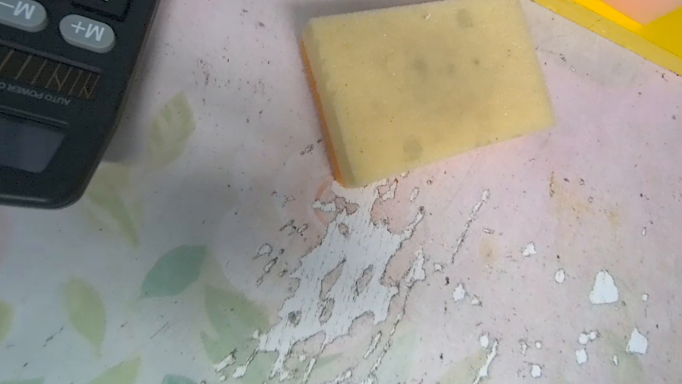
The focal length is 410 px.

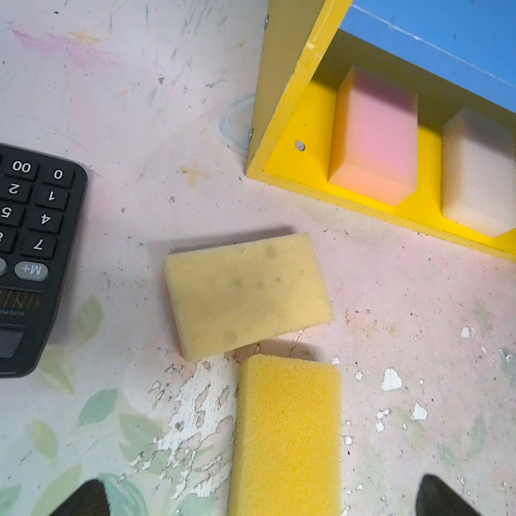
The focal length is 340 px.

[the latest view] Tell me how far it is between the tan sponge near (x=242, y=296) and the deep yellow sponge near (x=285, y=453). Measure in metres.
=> 0.100 metres
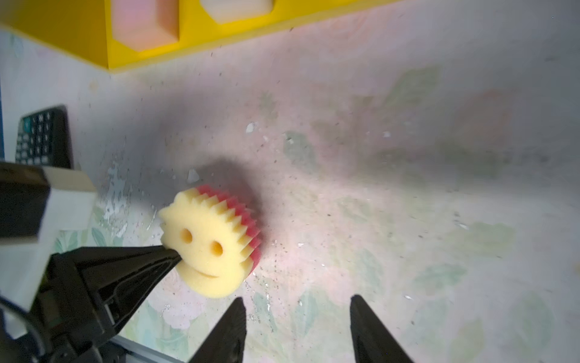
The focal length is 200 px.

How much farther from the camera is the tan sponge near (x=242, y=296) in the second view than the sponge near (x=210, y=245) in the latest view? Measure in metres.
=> 0.050 metres
